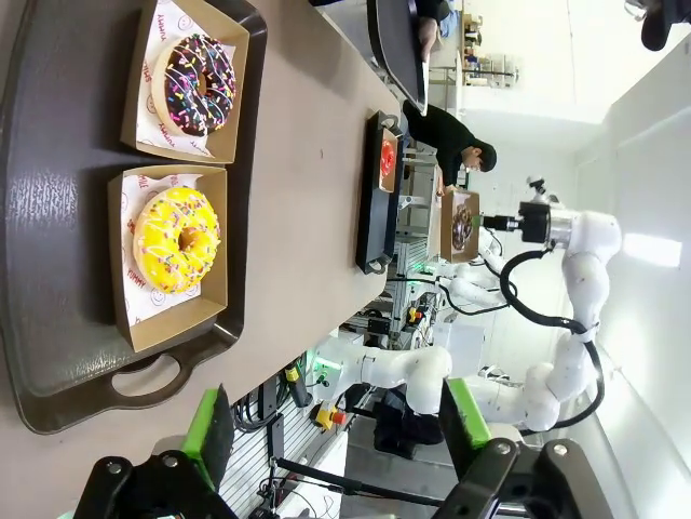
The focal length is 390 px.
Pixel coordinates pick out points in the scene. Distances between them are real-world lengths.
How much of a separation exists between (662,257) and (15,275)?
362.1cm

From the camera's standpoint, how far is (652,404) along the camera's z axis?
85.98 inches

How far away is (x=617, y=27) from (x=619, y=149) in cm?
162.5

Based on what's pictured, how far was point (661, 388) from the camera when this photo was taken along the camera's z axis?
212.2 centimetres

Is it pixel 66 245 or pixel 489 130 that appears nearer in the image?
pixel 66 245

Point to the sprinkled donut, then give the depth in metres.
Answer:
(200, 83), 0.311 metres

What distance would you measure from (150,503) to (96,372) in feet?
0.856

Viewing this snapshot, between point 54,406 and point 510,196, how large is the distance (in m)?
5.012

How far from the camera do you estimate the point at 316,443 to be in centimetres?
125.6

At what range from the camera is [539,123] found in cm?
408.2

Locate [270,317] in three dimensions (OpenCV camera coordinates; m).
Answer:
(-0.109, 0.078, 0.565)

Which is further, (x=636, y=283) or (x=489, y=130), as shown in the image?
(x=489, y=130)

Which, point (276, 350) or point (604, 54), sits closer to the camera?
point (276, 350)

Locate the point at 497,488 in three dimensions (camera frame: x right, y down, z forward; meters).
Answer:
(0.036, 0.052, 0.076)

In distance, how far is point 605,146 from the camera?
12.121 feet

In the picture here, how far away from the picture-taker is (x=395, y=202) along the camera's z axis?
110.6cm

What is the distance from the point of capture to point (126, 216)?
0.940 feet

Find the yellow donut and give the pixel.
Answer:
[176, 239]

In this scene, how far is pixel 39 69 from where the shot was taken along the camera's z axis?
186 mm
